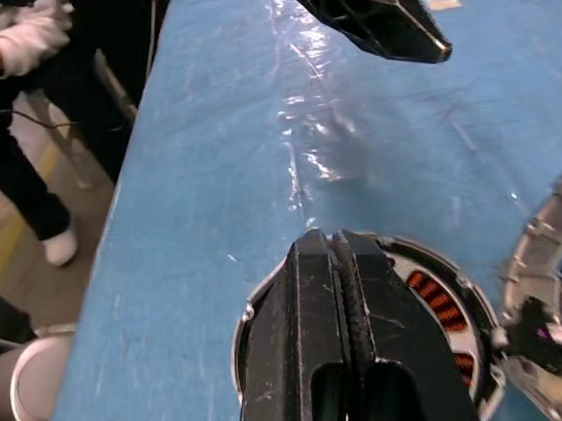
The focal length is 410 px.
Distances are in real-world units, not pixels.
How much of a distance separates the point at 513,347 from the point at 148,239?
20.3cm

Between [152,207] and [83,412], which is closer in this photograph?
[83,412]

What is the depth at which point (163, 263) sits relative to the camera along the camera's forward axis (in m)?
0.240

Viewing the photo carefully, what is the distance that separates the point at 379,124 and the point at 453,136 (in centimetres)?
4.8

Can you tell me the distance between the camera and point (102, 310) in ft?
0.752

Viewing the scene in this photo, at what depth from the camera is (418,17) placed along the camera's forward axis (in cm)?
10.7

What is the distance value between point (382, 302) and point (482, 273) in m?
0.144

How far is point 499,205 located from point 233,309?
5.81 inches

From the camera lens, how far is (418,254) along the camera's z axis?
0.166 meters

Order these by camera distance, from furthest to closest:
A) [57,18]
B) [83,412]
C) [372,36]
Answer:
[57,18], [83,412], [372,36]

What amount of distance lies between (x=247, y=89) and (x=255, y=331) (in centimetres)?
30.0

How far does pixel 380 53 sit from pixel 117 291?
193 millimetres

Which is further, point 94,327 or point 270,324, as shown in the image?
point 94,327

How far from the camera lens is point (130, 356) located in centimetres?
20.5

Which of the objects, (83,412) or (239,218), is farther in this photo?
(239,218)

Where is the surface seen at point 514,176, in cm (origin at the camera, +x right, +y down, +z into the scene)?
(12.8, -1.8, 22.2)

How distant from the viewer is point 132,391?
193mm

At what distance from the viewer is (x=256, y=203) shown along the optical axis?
0.254m

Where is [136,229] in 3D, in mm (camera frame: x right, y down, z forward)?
(-93, 13, 265)

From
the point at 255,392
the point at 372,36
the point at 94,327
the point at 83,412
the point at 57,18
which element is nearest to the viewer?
the point at 255,392

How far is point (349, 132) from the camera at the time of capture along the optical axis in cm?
27.8

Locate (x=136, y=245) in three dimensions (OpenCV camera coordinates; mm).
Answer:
(-89, 22, 256)

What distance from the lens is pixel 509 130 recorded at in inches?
9.69
